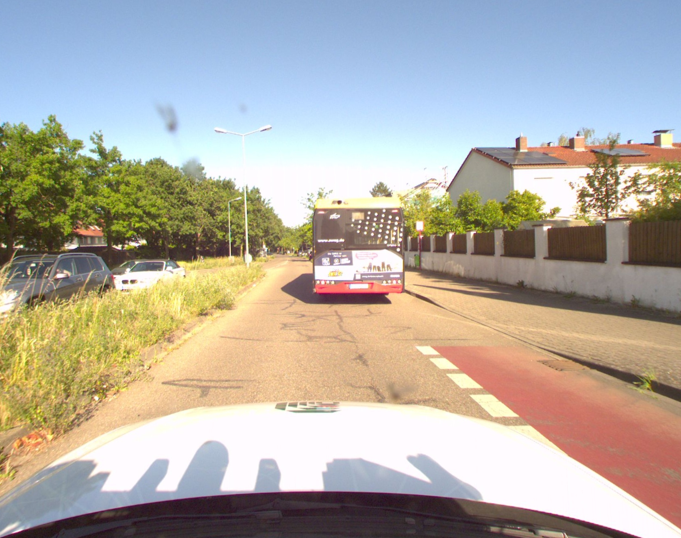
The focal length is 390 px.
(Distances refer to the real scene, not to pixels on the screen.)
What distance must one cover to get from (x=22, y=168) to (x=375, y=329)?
2478 cm

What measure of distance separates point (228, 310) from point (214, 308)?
1.08 meters

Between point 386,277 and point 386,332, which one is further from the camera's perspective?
point 386,277

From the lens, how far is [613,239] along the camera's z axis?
391 inches

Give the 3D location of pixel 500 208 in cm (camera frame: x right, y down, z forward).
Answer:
(825, -317, 2154)

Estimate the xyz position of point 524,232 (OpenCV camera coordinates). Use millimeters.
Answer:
(6053, -1239, 13871)

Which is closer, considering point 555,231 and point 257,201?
point 555,231

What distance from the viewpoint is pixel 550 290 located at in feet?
40.9

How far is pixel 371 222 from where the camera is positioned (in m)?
10.7

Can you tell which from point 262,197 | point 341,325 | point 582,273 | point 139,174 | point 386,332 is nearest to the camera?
point 386,332

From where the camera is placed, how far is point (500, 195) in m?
25.7

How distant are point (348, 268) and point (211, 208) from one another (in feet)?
174

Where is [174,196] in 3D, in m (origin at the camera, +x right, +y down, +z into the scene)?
(-20.94, -8.94, 46.92)

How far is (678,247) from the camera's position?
27.8 feet

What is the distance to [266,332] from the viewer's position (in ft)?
24.6

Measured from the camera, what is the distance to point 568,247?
11.7 metres

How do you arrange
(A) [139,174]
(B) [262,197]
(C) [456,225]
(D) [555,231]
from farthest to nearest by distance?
(B) [262,197], (A) [139,174], (C) [456,225], (D) [555,231]

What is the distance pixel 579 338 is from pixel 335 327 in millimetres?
4159

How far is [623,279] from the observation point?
382 inches

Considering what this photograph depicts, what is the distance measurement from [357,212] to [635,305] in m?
6.52

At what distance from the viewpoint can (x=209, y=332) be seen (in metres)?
7.49

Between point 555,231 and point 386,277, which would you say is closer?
point 386,277

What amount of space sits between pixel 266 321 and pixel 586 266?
8.34 m
